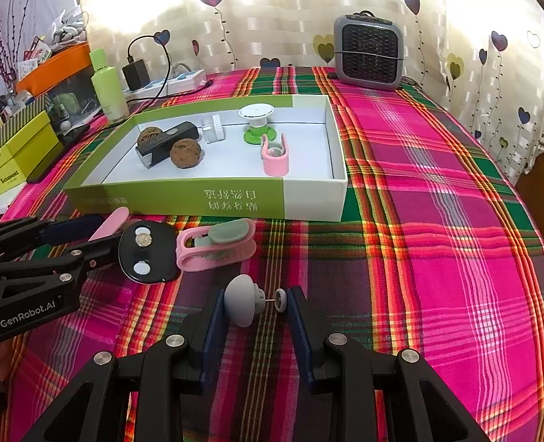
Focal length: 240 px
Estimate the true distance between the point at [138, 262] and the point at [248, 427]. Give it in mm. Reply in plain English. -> The point at [138, 262] and the point at [248, 427] are 110 millimetres apart.
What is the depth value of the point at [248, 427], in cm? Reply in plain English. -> In this image, the depth of the point at [248, 427] is roughly 8.1 centimetres.
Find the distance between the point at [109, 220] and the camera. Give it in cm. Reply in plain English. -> Measured from the camera, the point at [109, 220] is 14.6 centimetres away.
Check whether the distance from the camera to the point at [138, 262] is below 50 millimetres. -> nope
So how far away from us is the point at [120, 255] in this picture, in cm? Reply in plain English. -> Relative to the camera, the point at [120, 255] sits at a depth of 12.5 centimetres.
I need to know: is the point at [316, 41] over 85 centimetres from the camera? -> nope
